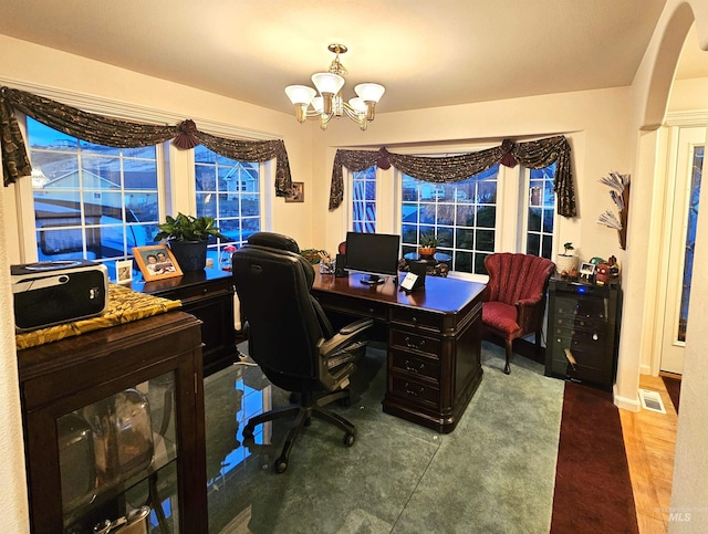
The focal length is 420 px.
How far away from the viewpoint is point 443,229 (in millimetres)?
4789

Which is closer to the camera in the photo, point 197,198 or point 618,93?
point 618,93

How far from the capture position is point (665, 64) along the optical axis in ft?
7.52

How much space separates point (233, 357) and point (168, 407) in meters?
2.73

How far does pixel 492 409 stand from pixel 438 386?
0.62 m

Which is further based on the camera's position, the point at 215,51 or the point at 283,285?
the point at 215,51

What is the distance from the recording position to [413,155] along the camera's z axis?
4742 mm

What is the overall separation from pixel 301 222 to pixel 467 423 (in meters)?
3.27

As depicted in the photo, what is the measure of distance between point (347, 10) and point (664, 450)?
3.18m

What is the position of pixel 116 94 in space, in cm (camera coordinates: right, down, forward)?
(-185, -134, 324)

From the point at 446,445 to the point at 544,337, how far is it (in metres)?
2.01

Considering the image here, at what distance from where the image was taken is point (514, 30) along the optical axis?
2.41 meters

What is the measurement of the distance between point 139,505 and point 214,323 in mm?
2509

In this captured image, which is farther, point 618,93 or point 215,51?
point 618,93

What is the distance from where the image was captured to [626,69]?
10.00 feet

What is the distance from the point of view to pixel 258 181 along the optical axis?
4.78 m

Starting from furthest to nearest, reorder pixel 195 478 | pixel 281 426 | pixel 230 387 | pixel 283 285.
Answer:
pixel 230 387 → pixel 281 426 → pixel 283 285 → pixel 195 478

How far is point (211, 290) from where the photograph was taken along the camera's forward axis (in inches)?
136

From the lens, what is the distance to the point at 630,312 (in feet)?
9.73

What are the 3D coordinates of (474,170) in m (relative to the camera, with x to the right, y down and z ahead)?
(1.24, -0.99, 4.28)

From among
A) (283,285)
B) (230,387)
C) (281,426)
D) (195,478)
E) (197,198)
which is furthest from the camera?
(197,198)

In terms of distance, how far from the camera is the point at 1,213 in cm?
67

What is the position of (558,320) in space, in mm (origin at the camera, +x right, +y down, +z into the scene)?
(1725, 449, 3516)
